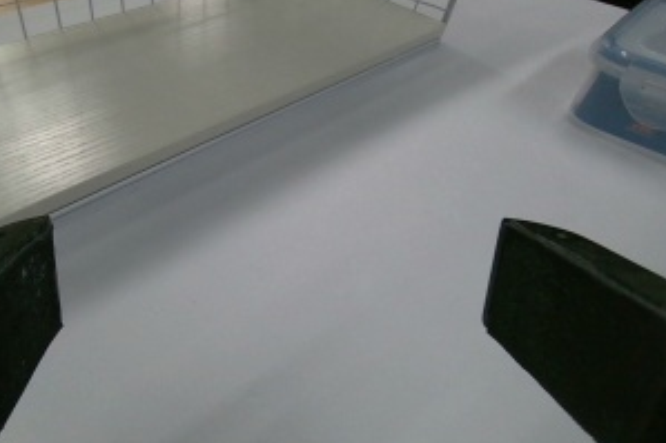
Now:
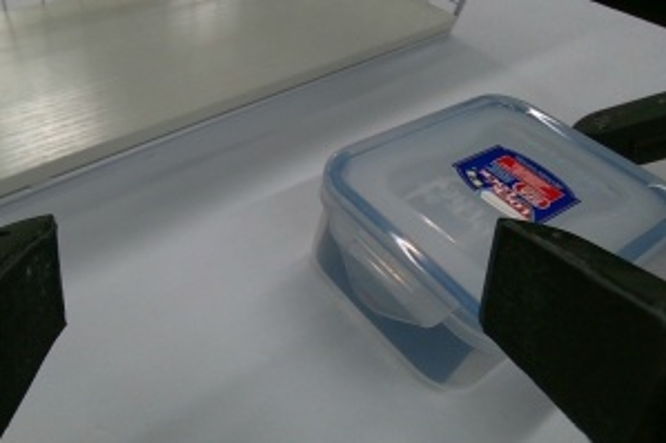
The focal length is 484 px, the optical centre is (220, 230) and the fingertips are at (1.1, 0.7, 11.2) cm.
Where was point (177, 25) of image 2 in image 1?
[165, 50]
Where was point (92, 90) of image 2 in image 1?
[78, 124]
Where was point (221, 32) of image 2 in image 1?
[211, 54]
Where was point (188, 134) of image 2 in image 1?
[180, 162]
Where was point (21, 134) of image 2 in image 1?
[4, 177]
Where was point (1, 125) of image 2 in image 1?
out of view
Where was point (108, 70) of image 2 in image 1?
[93, 102]
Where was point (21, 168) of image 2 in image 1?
[5, 211]
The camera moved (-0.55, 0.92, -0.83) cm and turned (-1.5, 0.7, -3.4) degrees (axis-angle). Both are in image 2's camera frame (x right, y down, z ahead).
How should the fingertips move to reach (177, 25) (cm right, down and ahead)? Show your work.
In image 1: (165, 50)
Lens distortion: small
With the camera's turn undone = (165, 50) rotated by (1.5, -0.7, 3.4) degrees = (170, 32)
Parallax in x = 170 - 177 = -7 px, too small to triangulate
Depth ≈ 33.1 cm
Right of the camera = (x - centre x) × depth / focal length = (177 - 220) × 33.1 / 484 = -2.9 cm
Down from the camera = (y - centre y) × depth / focal length = (25 - 230) × 33.1 / 484 = -14.0 cm
From the fingertips = (right, down, depth) - fingertips = (-2.9, -14.0, 33.1) - (1.1, 0.7, 11.2) = (-4.0, -14.7, 21.9) cm
Between the fingers? no
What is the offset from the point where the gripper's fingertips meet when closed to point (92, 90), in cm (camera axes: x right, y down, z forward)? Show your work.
In image 1: (78, 124)
Lens distortion: small
With the camera's turn undone = (78, 124) rotated by (1.5, -0.7, 3.4) degrees = (78, 102)
Parallax in x = 78 - 92 = -14 px
Pixels from centre = 78 - 220 = -142 px
Depth = (focal length × move right - pixels from centre × move ahead) / parallax = (484 × (-0.55) - (-142) × (-0.83)) / (-14) = (-266.2 - 117.86) / (-14) = -384.06 / (-14) = 27.4 cm
Right of the camera = (x - centre x) × depth / focal length = (92 - 220) × 27.4 / 484 = -7.2 cm
Down from the camera = (y - centre y) × depth / focal length = (90 - 230) × 27.4 / 484 = -7.9 cm
From the fingertips = (right, down, depth) - fingertips = (-7.2, -7.9, 27.4) - (1.1, 0.7, 11.2) = (-8.3, -8.6, 16.2) cm
Between the fingers? no
